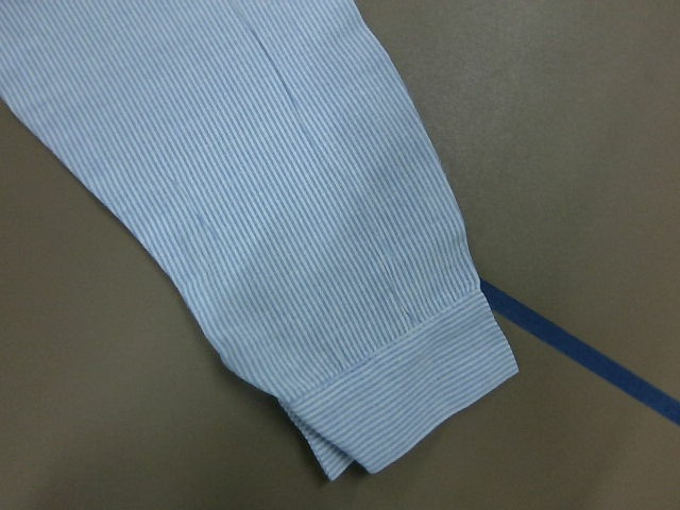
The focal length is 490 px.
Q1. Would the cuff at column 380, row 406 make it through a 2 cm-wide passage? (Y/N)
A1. N

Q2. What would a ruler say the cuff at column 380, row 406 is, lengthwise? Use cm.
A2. 9.1

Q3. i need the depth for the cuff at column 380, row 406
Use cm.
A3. 20.9

